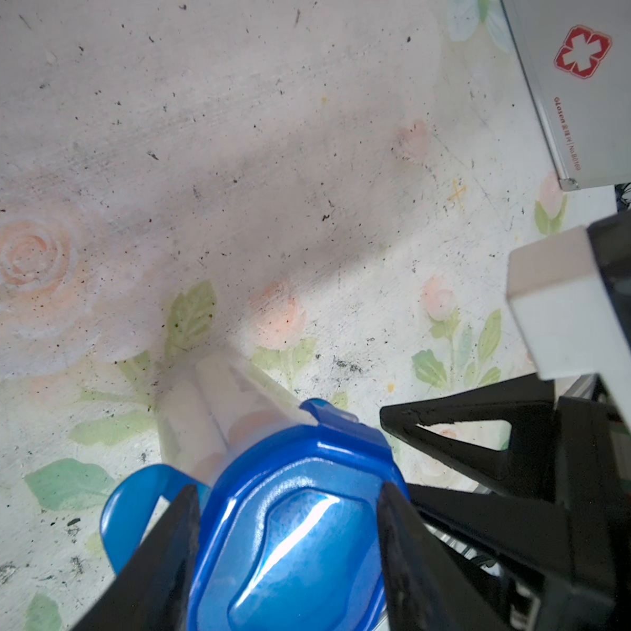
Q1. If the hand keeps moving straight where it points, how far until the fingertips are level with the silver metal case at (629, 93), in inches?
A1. approx. 10.8 inches

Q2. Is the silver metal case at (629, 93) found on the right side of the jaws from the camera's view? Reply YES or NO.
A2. YES

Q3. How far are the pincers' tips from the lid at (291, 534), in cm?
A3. approx. 1.7 centimetres

